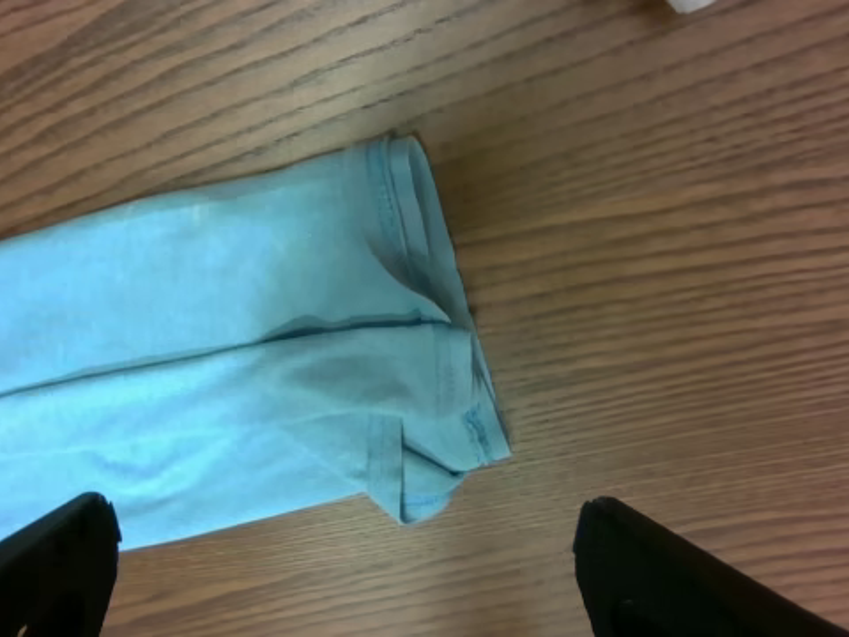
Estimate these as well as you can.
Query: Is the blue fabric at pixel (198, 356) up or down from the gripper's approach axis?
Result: It's down in the gripper's frame.
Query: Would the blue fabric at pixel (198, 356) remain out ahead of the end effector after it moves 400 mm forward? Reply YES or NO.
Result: NO
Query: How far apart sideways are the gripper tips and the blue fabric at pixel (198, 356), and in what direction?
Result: Looks like 70 mm left.
